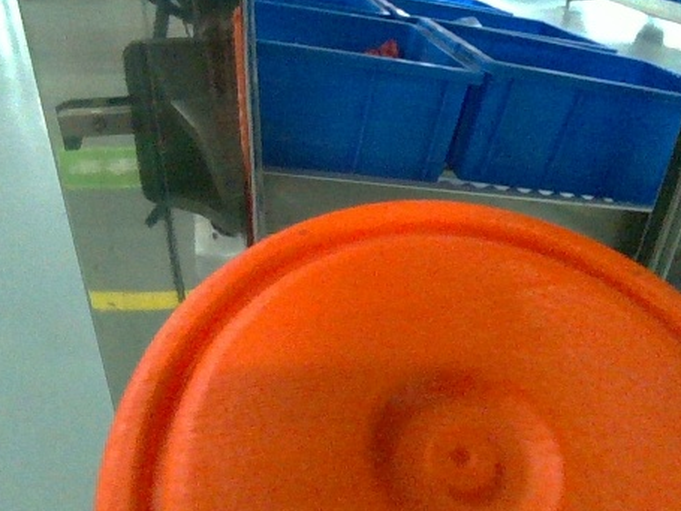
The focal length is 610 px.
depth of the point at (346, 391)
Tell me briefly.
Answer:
Around 8.1 centimeters.
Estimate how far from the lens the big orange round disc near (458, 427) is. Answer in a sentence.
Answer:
The big orange round disc near (458, 427) sits about 7.8 centimeters away.
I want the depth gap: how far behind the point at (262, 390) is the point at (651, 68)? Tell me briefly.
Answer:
Estimated 107.0 centimeters.
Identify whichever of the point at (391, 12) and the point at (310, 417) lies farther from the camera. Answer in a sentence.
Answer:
The point at (391, 12) is further away.
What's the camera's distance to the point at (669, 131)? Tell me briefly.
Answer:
Depth: 89.3 centimeters.
